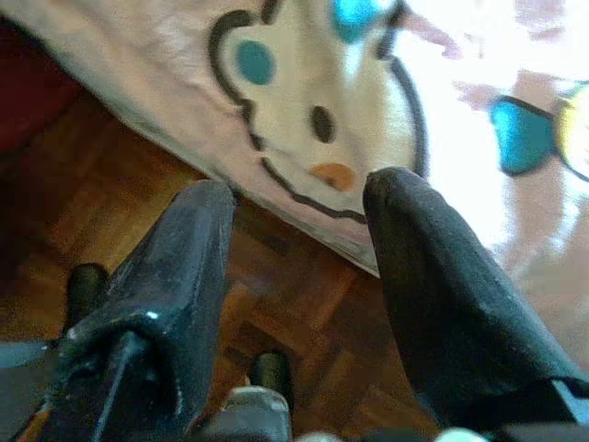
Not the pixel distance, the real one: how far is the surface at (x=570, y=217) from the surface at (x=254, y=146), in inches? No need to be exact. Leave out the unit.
9
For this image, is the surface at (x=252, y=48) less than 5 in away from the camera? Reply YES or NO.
NO
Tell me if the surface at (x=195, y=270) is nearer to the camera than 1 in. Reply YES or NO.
NO
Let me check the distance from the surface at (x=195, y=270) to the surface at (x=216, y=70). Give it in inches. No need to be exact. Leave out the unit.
9
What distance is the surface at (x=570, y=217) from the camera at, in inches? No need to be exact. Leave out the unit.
10
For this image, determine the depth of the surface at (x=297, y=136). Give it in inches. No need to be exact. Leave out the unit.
11
